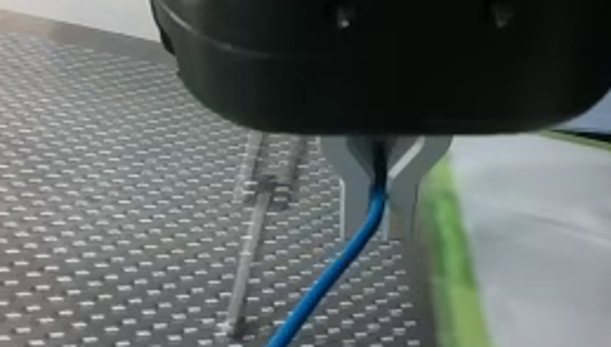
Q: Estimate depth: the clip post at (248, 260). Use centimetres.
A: Roughly 45.5 cm.
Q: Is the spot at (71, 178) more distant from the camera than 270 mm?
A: Yes.
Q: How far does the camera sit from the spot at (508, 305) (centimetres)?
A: Roughly 58.3 cm.
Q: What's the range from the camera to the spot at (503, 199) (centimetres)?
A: Roughly 73.9 cm.
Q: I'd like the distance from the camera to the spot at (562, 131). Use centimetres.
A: Roughly 93.5 cm.
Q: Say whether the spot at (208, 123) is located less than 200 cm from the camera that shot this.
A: Yes.
